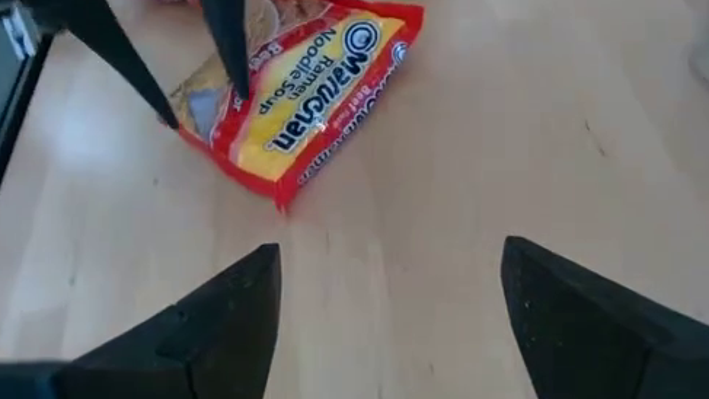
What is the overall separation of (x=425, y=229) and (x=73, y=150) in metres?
0.26

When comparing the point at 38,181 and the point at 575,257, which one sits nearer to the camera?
the point at 575,257

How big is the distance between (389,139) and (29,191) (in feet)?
0.84

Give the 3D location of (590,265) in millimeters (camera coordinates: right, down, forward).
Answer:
(98, 27, 199)

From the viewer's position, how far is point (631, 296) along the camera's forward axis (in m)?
0.08

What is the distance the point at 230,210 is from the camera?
0.26 m

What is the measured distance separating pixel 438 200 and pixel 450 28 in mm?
118

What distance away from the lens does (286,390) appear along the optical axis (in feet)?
0.68

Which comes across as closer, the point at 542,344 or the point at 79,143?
the point at 542,344

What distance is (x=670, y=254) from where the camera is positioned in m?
0.19

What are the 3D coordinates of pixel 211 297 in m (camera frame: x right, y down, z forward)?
(-0.023, 0.016, 0.076)

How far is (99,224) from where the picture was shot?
28.7 cm

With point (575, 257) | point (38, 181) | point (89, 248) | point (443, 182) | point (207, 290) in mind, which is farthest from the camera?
point (38, 181)

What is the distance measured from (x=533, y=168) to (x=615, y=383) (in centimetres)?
16.8

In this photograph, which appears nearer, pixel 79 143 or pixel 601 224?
pixel 601 224

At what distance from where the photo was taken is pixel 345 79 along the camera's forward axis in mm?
263

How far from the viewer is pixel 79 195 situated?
0.30 m

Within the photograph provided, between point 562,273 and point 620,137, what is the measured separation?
0.16 meters

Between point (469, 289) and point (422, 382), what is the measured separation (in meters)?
0.04

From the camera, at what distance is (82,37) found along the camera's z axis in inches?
8.10

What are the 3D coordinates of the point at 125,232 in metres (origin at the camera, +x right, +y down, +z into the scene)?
(-0.137, 0.020, 0.278)

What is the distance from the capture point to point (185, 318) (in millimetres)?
69

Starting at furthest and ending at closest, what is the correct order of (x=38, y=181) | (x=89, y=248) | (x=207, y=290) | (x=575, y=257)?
(x=38, y=181) → (x=89, y=248) → (x=575, y=257) → (x=207, y=290)
